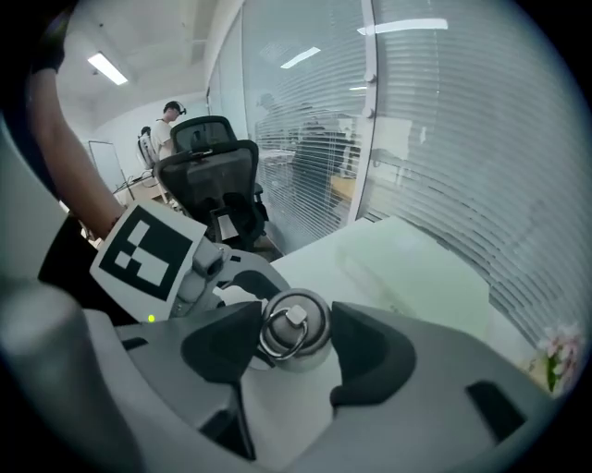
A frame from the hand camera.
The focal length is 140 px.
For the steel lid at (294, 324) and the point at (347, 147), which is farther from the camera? Farther: the point at (347, 147)
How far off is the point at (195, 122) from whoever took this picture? That's 40.1 centimeters.
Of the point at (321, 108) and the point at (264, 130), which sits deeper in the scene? I'd go with the point at (264, 130).
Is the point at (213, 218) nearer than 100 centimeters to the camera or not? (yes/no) yes
